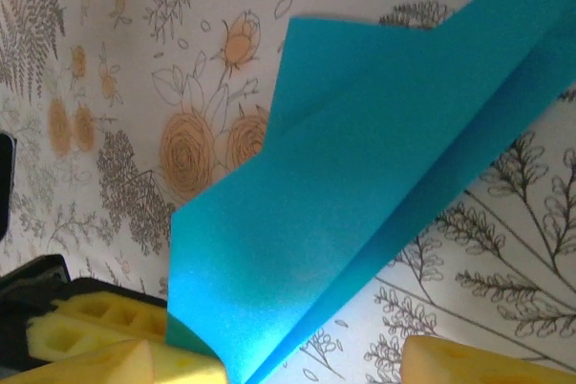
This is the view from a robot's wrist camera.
After spinning the image a full circle, would the creased teal paper at pixel x=492, y=137 lie left or right of centre?

right

To get rid of the part of the creased teal paper at pixel x=492, y=137 with a single half-width crop, which side should I cut away, left or right?

right

